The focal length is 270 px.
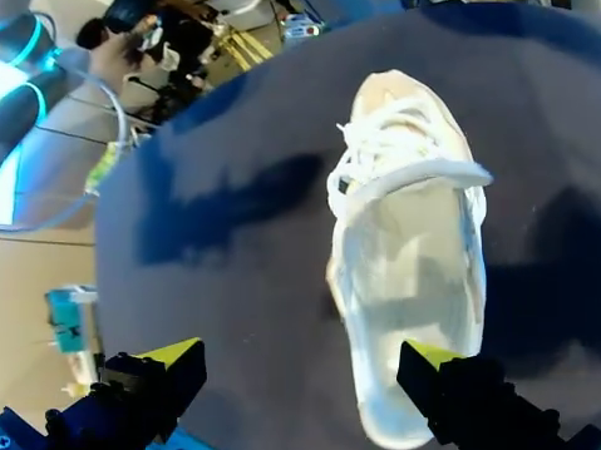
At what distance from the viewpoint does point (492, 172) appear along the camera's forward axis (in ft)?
0.624

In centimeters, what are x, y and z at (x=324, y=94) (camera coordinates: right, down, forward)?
(2.8, -15.6, 28.9)

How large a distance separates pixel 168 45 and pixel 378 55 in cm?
184.7

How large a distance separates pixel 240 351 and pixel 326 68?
0.380 metres

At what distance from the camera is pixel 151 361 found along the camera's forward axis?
0.074 meters

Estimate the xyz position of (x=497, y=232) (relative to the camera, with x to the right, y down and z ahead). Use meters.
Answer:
(0.170, 0.003, 0.184)

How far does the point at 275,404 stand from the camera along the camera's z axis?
276 millimetres

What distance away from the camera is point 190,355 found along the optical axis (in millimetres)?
91

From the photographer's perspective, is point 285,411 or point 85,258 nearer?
point 285,411

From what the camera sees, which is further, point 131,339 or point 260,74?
point 131,339

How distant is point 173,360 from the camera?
8.0cm

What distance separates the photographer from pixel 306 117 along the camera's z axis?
298mm

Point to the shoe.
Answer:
[413,251]

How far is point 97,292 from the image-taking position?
65.8 cm

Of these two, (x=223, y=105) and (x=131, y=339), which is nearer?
(x=223, y=105)

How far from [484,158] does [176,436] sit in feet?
2.122

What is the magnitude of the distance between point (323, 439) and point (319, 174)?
308 millimetres

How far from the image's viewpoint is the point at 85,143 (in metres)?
1.431
